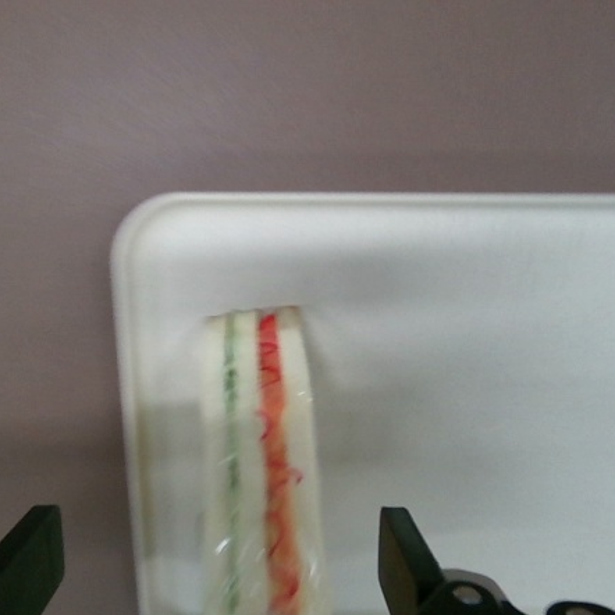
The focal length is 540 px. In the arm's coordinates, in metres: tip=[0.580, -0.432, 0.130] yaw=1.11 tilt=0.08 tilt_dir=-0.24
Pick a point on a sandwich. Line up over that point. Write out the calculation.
Sandwich: pixel (265, 475)
Where the gripper would land: (234, 411)
Error right in the picture ≈ 0.012 m
Error up in the picture ≈ -0.021 m
Picture right, in the arm's axes = (cos(yaw), sin(yaw)) = (cos(1.11), sin(1.11)) = (0.445, 0.896)
Picture up, in the arm's axes = (-sin(yaw), cos(yaw)) = (-0.896, 0.445)
Move = error right × picture right + error up × picture up = 0.012 × (0.445, 0.896) + (-0.021) × (-0.896, 0.445) = (0.024, 0.001) m
Goal = tip + move = (0.580, -0.432) + (0.024, 0.001) = (0.604, -0.431) m
Length of the move = √(0.024² + 0.001²) = 0.024 m
Already lined up (within 0.02 m)? 0.024 ≥ 0.02, so no
